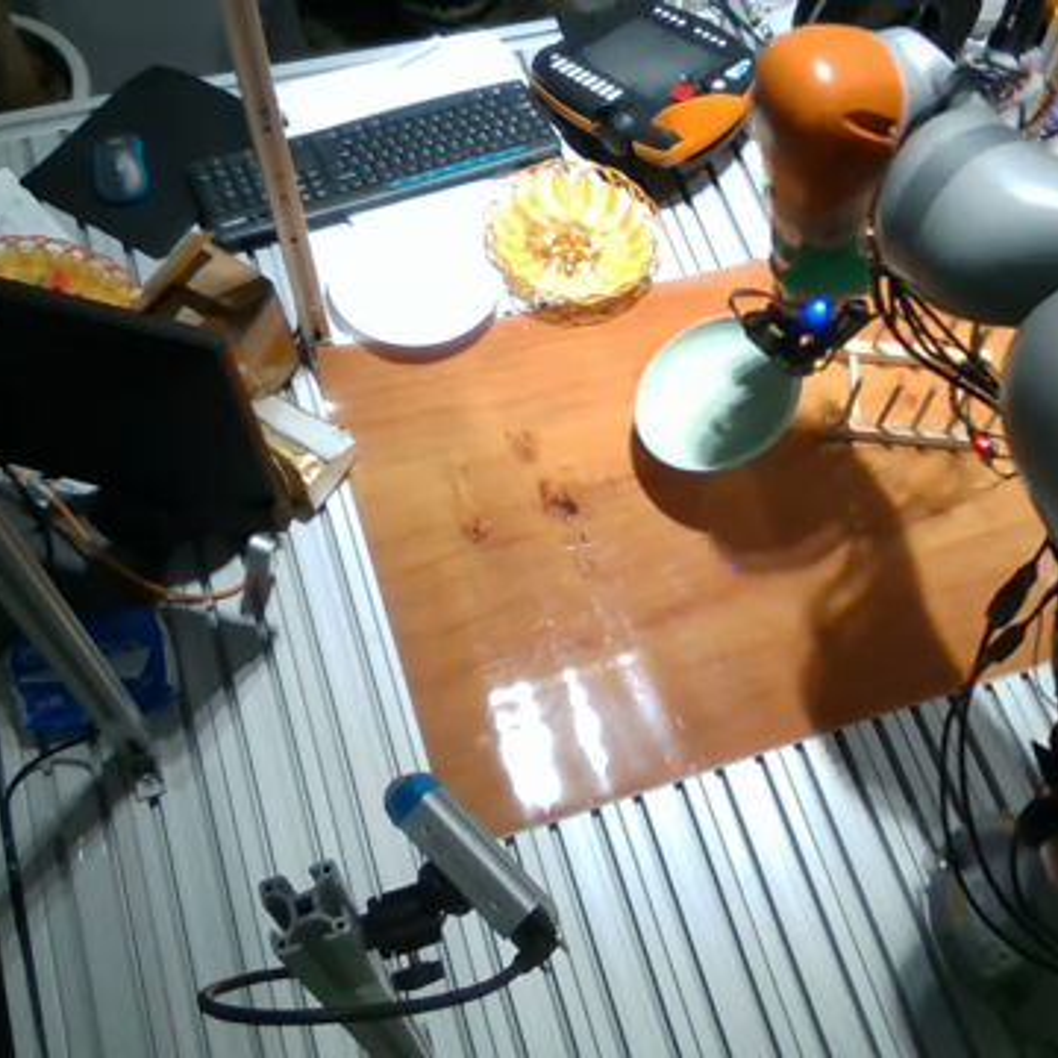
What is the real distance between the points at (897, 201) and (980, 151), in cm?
6.7
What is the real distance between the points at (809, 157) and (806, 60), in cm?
7.4
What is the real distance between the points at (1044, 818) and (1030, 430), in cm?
32.2
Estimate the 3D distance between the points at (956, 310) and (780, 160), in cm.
23.6
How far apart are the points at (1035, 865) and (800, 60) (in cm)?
64.1
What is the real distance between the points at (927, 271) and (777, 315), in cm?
39.2
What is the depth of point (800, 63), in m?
1.041
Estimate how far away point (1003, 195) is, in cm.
90.8
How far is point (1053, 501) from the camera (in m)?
0.839
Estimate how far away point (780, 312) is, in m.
1.329
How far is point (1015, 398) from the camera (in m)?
0.822
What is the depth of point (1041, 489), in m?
0.841
